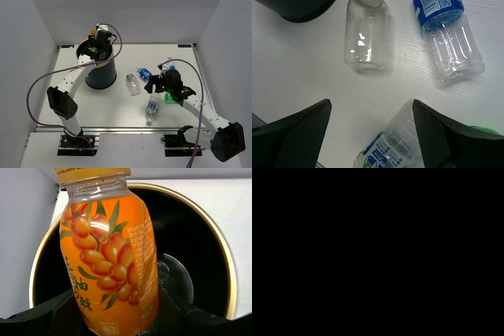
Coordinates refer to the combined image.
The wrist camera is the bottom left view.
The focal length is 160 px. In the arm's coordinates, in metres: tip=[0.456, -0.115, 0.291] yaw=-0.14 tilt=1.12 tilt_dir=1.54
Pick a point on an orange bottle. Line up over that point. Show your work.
Orange bottle: at (109, 263)
Spot straight below the gripper: (121, 287)
Gap right in the picture ≈ 0.011 m (as if seen from straight overhead; perspective puts the point's pixel left of the landing spot)
Gap up in the picture ≈ 0.005 m
Picture right, in the arm's axes = (cos(yaw), sin(yaw)) = (cos(-0.14), sin(-0.14)) = (0.990, -0.140)
Picture up, in the arm's axes = (-sin(yaw), cos(yaw)) = (0.140, 0.990)
Move = gap right × picture right + gap up × picture up = 0.011 × (0.990, -0.140) + 0.005 × (0.140, 0.990) = (0.012, 0.003) m
New position = tip + move = (0.456, -0.115) + (0.012, 0.003) = (0.468, -0.112) m
Distance to move = √(0.012² + 0.003²) = 0.012 m
Lined up to begin with (within 0.02 m)? 0.012 < 0.02, so yes
